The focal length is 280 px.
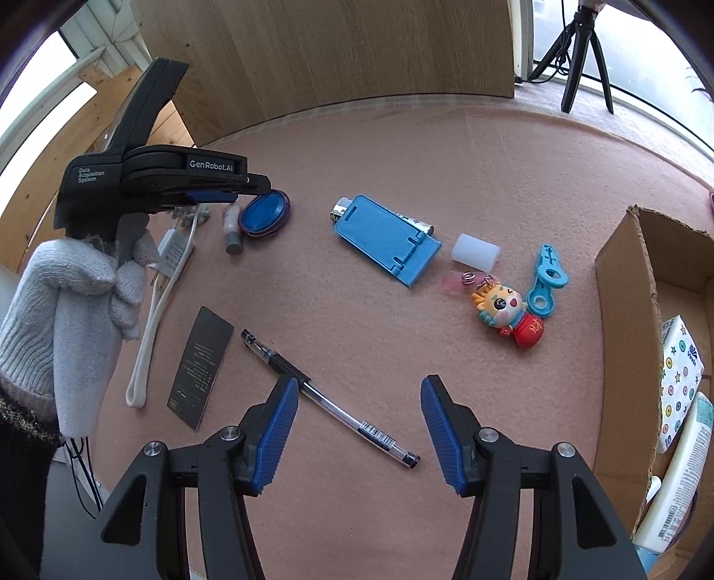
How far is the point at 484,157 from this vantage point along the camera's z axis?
20.9 cm

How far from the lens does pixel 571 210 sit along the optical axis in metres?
0.167

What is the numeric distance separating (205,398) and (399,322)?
0.157 m

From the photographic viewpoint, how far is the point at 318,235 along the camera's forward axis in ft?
0.707

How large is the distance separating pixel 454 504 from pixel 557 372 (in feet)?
0.321

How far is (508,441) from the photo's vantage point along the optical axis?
0.250 feet

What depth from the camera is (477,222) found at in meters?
0.185

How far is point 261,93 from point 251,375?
40.1cm

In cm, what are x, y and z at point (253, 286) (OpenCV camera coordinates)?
(-8.5, -1.9, 21.3)

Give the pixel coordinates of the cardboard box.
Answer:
[624, 285]

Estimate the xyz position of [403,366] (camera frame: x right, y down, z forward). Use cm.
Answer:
(2.7, 3.4, 16.0)

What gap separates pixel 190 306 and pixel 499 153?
0.327 metres

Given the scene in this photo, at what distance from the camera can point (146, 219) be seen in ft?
0.469

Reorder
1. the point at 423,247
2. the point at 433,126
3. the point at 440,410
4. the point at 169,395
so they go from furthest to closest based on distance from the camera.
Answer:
the point at 433,126 → the point at 169,395 → the point at 423,247 → the point at 440,410

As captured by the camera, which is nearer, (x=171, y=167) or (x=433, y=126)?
(x=171, y=167)

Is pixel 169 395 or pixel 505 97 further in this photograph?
pixel 505 97

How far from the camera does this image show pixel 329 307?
188 millimetres

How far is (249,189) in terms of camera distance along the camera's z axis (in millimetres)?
174
